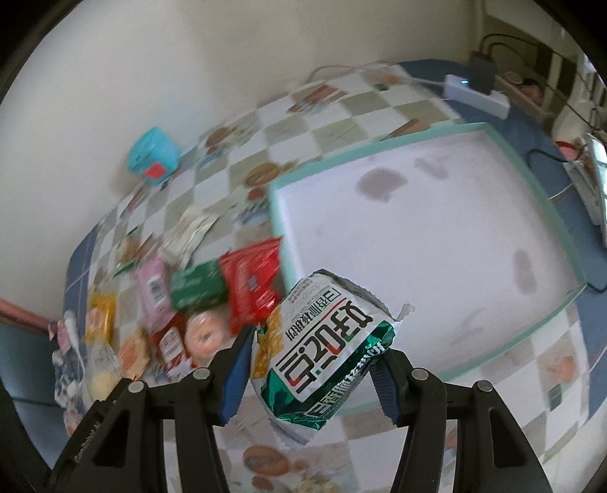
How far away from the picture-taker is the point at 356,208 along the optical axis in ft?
0.749

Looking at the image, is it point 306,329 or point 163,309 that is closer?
point 306,329

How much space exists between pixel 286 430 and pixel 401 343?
5.15 inches

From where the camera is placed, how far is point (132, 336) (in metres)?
0.232

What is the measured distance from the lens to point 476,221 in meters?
0.186

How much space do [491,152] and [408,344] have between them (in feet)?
0.857

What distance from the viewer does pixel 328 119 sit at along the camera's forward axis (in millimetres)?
291

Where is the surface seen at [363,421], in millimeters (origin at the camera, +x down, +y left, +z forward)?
(133, -48, 164)

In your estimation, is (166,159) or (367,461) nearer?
(367,461)

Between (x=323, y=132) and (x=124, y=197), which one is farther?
(x=124, y=197)

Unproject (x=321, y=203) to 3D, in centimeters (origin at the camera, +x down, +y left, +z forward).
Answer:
(-6.8, -1.5, 24.2)

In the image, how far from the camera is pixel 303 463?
0.530ft

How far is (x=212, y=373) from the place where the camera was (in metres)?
0.075

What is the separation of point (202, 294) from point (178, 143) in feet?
1.191

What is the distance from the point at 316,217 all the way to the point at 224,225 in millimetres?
121

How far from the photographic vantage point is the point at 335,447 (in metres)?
0.162

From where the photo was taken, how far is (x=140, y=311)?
28.1 cm

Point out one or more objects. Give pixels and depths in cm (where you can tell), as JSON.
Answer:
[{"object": "red packet", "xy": [252, 288], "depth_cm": 18.3}, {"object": "pink packet", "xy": [153, 292], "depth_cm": 23.6}, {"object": "white power strip", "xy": [477, 96]}, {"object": "green packet", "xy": [197, 284], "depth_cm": 22.4}]
